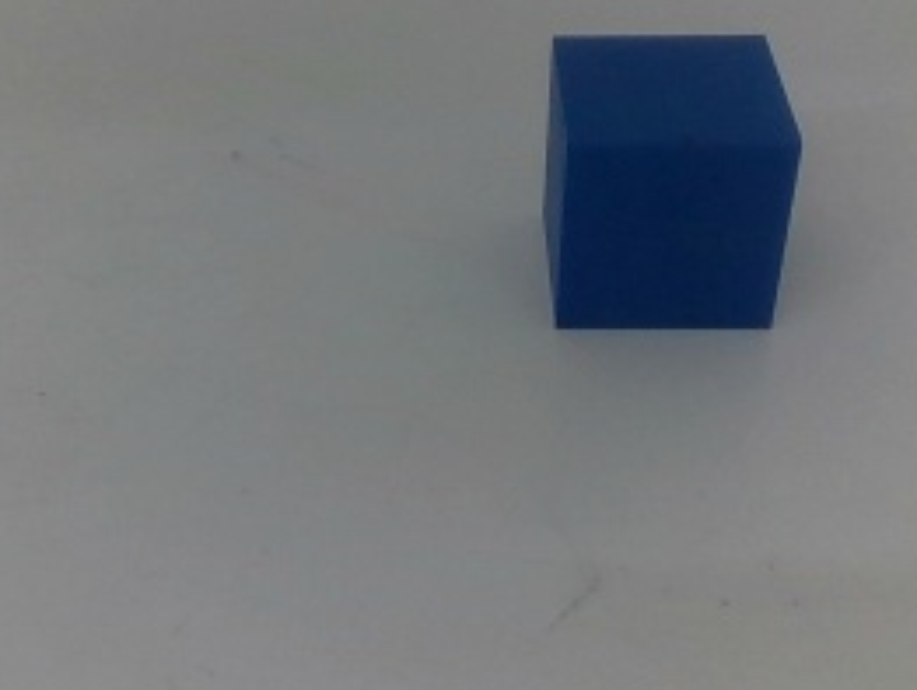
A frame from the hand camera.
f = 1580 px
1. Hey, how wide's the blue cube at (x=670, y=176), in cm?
Close to 5.4 cm.
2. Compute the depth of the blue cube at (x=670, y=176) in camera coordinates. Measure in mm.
The blue cube at (x=670, y=176) sits about 346 mm away.
